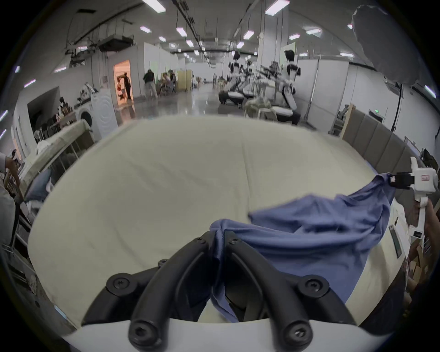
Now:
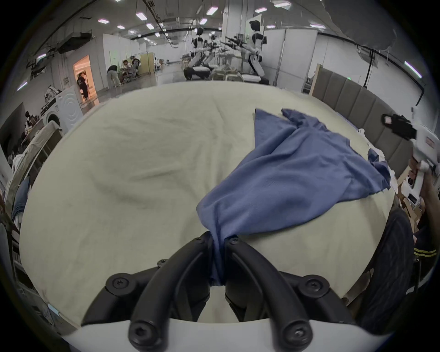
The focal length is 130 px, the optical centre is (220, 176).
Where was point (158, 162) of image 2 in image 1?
[175, 237]
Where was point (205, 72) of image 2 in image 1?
[239, 99]
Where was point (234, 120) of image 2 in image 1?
[260, 191]
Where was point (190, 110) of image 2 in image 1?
[217, 166]
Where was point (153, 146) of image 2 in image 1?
[173, 213]
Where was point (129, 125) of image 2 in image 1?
[153, 171]
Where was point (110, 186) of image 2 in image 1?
[128, 246]
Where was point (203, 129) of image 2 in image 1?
[226, 202]
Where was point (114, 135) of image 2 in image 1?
[136, 179]
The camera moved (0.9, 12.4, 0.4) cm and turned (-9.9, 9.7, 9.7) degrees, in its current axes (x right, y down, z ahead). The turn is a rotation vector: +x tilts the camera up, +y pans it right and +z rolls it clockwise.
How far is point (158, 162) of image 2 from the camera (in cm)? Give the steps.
In image 1: (175, 237)
Lens distortion: too large to triangulate
Depth by eye ≈ 22.9 cm
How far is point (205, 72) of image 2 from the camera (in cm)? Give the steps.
In image 1: (239, 99)
Lens distortion: too large to triangulate
Depth by eye ≈ 279.8 cm
